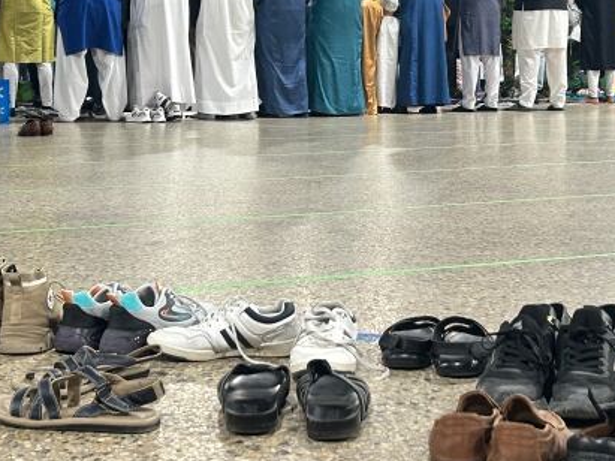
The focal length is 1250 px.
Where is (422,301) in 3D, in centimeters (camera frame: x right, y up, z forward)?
(26, -16, 283)

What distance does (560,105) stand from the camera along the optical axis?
1091 cm

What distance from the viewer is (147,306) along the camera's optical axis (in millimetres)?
2473

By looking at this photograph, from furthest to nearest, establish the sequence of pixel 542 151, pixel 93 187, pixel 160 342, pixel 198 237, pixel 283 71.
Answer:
pixel 283 71 → pixel 542 151 → pixel 93 187 → pixel 198 237 → pixel 160 342

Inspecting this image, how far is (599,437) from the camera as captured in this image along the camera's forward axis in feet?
5.61

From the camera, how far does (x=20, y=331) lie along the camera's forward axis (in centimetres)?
248

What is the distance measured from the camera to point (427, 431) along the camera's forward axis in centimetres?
196

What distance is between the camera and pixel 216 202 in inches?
181

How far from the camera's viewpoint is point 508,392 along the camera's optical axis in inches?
78.4

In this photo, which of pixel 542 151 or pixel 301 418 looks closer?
pixel 301 418

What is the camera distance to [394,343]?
2311 millimetres

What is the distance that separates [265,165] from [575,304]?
3.43 metres

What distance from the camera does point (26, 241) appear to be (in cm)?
373

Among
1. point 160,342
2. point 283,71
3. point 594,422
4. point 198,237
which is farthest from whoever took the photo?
point 283,71

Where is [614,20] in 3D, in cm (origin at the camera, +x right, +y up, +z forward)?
(298, 204, 1198)

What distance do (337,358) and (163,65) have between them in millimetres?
8147

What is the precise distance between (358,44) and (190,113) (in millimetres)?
1559

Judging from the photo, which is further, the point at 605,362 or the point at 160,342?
the point at 160,342

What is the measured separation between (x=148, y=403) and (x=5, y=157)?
4.75 meters

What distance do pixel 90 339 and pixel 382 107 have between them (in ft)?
29.3

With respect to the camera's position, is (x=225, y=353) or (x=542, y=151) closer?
(x=225, y=353)

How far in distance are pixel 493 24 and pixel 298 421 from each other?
29.9ft

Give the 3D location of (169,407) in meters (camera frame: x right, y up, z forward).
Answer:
(-0.23, -0.30, 2.12)
